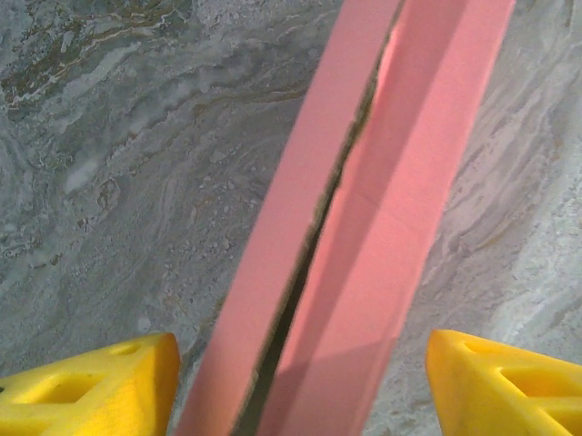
the surface at column 264, row 15 camera distance = 23 centimeters.
the surface at column 522, row 364 observed depth = 7 centimeters.
the surface at column 456, row 73 camera distance = 8 centimeters.
viewer distance to the surface at column 547, row 109 = 20 centimeters.
sensor-to-surface at column 216, row 268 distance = 24 centimeters.
